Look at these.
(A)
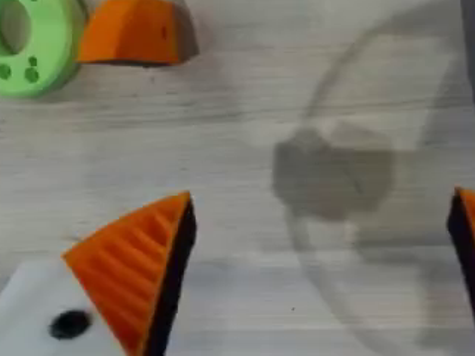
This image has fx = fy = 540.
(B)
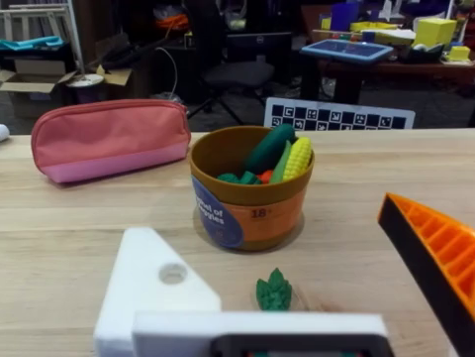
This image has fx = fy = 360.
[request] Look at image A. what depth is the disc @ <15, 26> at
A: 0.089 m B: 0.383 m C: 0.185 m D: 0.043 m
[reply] B
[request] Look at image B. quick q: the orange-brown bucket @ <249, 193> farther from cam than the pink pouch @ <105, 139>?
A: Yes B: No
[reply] B
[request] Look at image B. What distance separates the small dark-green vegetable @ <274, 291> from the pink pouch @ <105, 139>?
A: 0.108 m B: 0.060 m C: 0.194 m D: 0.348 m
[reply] D
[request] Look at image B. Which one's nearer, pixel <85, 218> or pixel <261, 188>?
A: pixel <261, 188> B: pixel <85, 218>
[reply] A
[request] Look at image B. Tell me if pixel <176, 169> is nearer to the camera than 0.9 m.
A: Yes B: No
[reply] A
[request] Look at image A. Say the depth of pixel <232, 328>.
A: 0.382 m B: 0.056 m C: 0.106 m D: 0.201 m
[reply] A
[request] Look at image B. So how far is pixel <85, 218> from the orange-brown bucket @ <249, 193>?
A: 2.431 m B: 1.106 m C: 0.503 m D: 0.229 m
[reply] D
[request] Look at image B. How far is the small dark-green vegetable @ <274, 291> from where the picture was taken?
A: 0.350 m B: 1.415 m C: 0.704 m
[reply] A
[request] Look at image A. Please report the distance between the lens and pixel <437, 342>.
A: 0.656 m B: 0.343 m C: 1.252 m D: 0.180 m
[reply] B
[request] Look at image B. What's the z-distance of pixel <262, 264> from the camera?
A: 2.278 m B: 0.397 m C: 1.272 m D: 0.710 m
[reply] B
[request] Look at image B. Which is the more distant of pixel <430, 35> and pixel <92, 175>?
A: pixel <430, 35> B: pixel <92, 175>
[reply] A
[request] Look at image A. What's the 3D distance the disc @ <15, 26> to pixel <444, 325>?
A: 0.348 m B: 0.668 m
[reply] A
